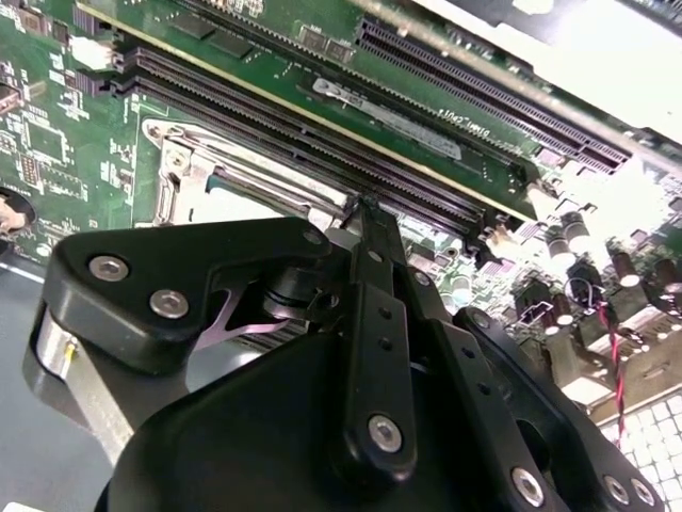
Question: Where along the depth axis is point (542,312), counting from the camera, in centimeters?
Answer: ~17.3 centimeters

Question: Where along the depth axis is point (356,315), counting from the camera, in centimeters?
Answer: ~8.6 centimeters

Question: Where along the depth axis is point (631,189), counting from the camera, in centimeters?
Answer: ~14.4 centimeters

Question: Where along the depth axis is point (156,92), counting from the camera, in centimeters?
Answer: ~14.8 centimeters

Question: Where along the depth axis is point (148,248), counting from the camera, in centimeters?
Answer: ~8.1 centimeters

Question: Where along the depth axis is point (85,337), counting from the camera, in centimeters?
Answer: ~6.9 centimeters

